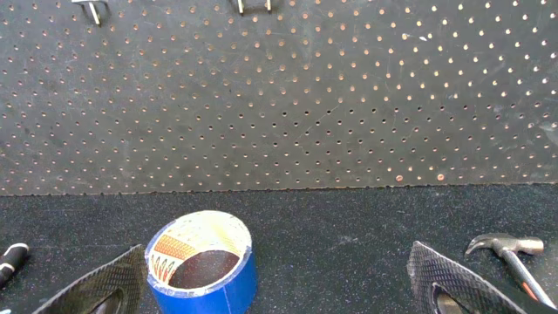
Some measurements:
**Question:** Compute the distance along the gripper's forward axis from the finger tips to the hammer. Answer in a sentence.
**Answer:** In the gripper's forward direction, the gap from the tips to the hammer measures 12.4 centimetres.

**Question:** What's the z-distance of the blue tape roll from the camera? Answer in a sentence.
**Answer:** From where the picture was taken, the blue tape roll is about 21.7 centimetres away.

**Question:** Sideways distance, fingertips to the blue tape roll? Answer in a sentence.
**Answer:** Seen from the wrist camera, the blue tape roll is offset from the fingertips by 3.9 centimetres to the left.

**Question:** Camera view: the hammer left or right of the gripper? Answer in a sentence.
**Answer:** To line up with the hammer, the gripper must shift right.

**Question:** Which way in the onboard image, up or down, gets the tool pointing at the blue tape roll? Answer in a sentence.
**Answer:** In the wrist camera image, pointing straight at the blue tape roll requires the gripper to move down.

